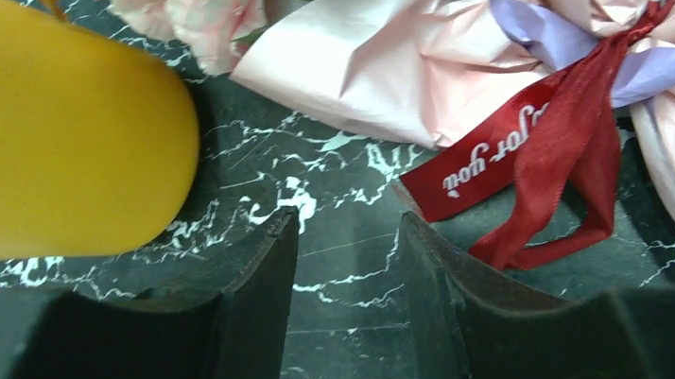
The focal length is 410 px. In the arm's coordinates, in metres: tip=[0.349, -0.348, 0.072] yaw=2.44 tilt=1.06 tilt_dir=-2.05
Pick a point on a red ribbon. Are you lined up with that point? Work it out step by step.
Red ribbon: pixel (568, 150)
Going straight down, the gripper lands at: (385, 219)
Offset right in the picture ≈ 0.073 m
Offset up in the picture ≈ 0.019 m
Picture right, in the arm's axes = (cos(yaw), sin(yaw)) = (cos(2.44), sin(2.44)) = (-0.764, 0.645)
Picture up, in the arm's axes = (-sin(yaw), cos(yaw)) = (-0.645, -0.764)
Move = offset right × picture right + offset up × picture up = 0.073 × (-0.764, 0.645) + 0.019 × (-0.645, -0.764) = (-0.068, 0.033) m
Goal = tip + move = (0.349, -0.348) + (-0.068, 0.033) = (0.281, -0.315) m
Length of the move = √((-0.068)² + 0.033²) = 0.076 m
Lined up (within 0.02 m)? 0.076 ≥ 0.02, so no
